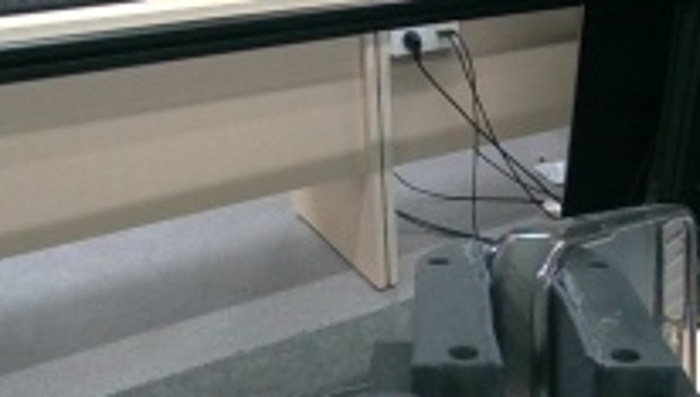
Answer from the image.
Find the distance between the point at (406, 242) and the camera.
1: 2.1 m 2: 0.6 m 3: 1.2 m
1: 2.1 m
Which is further off, the point at (531, 147) or the point at (613, 283)?
1: the point at (613, 283) 2: the point at (531, 147)
2: the point at (531, 147)
Which of the two, the point at (191, 256) or the point at (212, 378), is further from the camera?
1: the point at (191, 256) 2: the point at (212, 378)
1: the point at (191, 256)
